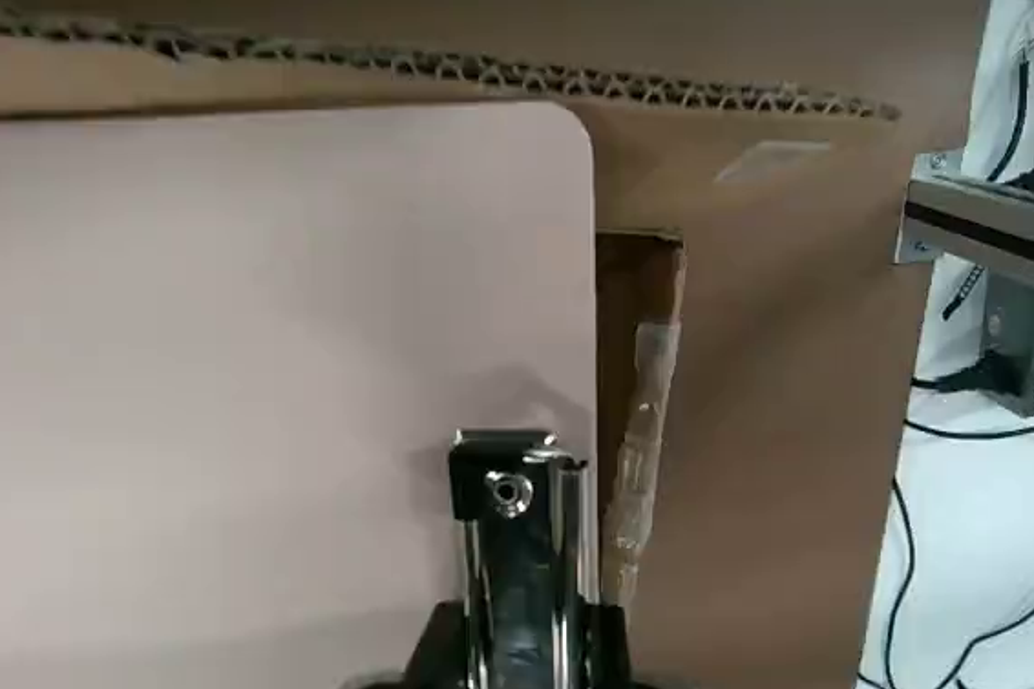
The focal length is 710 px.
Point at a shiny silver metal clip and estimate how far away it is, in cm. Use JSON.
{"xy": [519, 488], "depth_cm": 13.2}
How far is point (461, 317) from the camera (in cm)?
13.4
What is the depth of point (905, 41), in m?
0.441
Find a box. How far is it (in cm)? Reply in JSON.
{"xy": [755, 571], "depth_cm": 62.2}
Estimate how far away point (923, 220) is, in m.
0.473
